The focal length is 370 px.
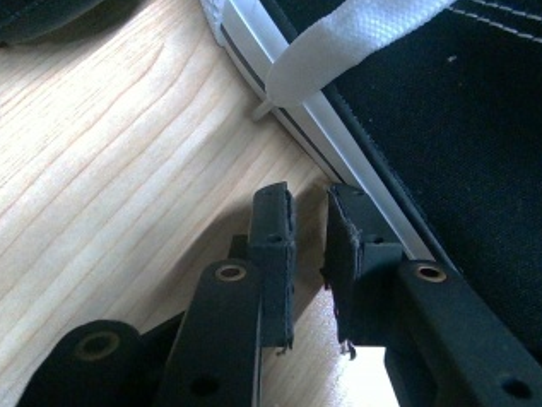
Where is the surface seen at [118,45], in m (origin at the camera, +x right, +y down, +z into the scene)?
(-0.053, -0.055, 0.129)

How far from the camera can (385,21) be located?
2.66 inches

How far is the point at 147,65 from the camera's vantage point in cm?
12.8

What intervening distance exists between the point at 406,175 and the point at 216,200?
5.7cm

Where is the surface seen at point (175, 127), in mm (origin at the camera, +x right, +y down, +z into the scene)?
(-32, -25, 123)

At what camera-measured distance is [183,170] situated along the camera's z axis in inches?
4.70

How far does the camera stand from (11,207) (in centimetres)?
11.3

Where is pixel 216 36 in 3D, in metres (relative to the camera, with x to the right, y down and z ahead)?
(-0.019, -0.058, 0.128)

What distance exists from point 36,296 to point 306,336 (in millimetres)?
79

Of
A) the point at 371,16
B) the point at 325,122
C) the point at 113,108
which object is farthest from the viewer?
the point at 113,108

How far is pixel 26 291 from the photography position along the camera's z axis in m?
0.107

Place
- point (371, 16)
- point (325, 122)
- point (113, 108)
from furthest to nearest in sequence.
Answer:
point (113, 108) → point (325, 122) → point (371, 16)

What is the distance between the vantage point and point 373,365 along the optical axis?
0.352 feet

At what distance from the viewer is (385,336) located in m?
0.078

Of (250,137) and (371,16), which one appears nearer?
(371,16)

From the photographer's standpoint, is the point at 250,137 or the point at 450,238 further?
the point at 250,137

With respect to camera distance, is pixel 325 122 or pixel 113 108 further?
pixel 113 108

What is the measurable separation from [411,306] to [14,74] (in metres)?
0.140

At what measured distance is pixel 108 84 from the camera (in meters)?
0.125

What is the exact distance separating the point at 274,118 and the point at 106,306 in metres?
0.078

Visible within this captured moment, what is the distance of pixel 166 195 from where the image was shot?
117 mm

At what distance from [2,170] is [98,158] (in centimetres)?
2.9

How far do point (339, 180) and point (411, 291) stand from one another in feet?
0.157
